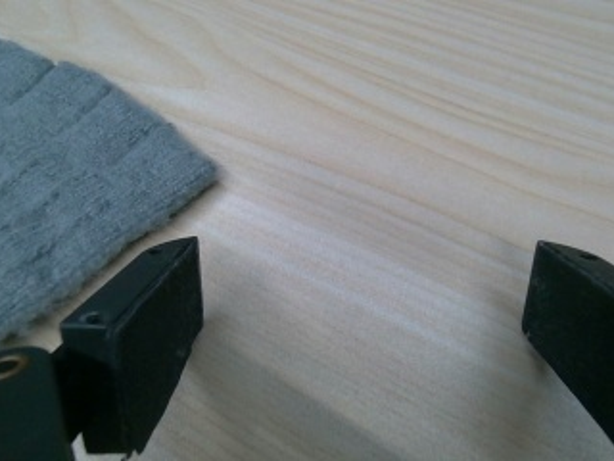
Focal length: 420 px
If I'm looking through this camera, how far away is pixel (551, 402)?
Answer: about 3.6 in
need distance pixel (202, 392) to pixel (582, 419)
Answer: about 3.4 in
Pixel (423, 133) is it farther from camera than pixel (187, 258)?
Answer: yes
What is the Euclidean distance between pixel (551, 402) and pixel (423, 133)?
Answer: about 3.2 in
